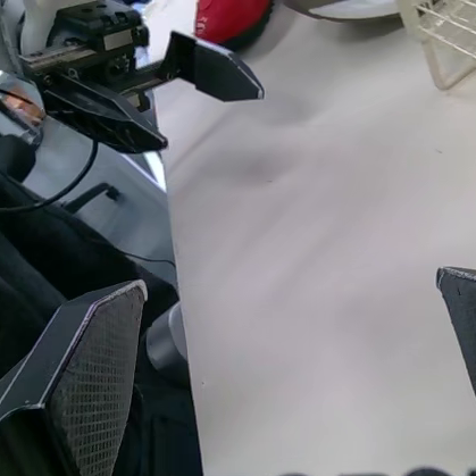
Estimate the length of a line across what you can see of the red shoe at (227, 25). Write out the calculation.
True size ≈ 6.1 cm
Opposite edges: (195, 25), (265, 25)
Size in the image = 265 - 195 = 70 px
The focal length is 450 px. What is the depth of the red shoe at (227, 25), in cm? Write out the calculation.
Depth = focal length × true size / size in the image = 450 × 6.1 / 70 = 39.2 cm
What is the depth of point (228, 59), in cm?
27.8
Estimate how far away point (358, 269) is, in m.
0.214
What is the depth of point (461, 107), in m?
0.231
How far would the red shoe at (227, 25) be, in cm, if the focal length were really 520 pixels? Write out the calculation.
Depth = focal length × true size / size in the image = 520 × 6.1 / 70 = 45.3 cm
